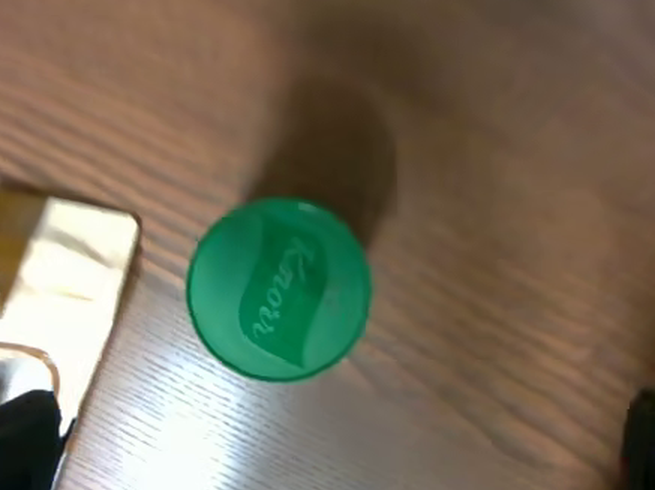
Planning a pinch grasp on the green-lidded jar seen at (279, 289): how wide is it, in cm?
6.4 centimeters, roughly.

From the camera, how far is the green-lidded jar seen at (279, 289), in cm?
It's roughly 16.9 centimeters from the lens.

